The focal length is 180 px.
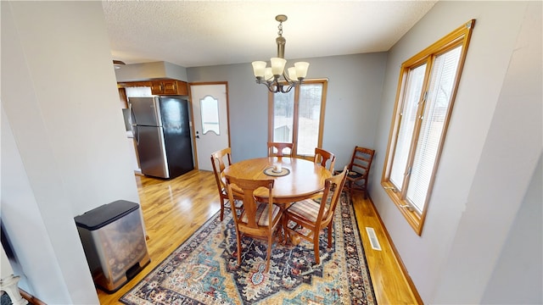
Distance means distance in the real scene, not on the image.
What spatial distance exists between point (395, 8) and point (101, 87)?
8.37 ft

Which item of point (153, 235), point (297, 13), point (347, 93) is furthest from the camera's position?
point (347, 93)

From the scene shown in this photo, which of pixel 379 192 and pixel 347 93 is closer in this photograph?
pixel 379 192

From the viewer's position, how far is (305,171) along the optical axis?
2.07m

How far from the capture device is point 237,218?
5.42 feet

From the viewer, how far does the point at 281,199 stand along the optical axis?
1.54 m

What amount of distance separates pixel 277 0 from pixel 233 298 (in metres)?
2.43

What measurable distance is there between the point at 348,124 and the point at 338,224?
169 cm

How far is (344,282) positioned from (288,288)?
1.60ft

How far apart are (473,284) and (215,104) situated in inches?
160

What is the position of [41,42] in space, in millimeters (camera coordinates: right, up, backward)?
(-1410, 675, -1121)

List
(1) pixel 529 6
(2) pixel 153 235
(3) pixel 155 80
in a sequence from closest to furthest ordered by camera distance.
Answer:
1. (1) pixel 529 6
2. (2) pixel 153 235
3. (3) pixel 155 80

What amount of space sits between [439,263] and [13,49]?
268 cm

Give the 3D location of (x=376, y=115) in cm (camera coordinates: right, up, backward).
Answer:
(172, 60, -299)

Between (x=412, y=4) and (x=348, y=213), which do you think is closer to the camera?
(x=412, y=4)

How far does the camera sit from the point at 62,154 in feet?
4.15

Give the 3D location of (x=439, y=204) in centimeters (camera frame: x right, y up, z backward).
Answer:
(117, -36, -128)

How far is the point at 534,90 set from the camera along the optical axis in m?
0.39

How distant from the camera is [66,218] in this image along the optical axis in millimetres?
1113

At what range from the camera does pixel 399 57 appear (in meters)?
2.28

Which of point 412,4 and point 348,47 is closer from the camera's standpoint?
point 412,4

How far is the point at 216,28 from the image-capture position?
200 cm

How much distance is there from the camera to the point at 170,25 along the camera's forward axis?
1.94 m
